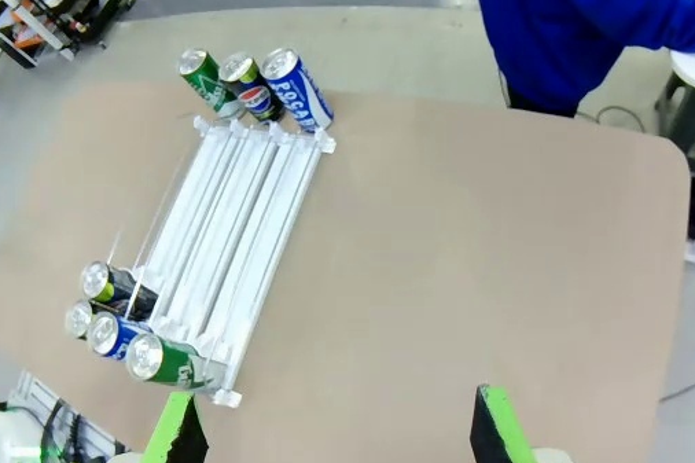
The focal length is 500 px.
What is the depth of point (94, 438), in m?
0.823
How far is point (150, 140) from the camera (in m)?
0.827
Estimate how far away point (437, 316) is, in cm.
55.6
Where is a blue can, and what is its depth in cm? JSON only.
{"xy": [285, 72], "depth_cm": 59.1}
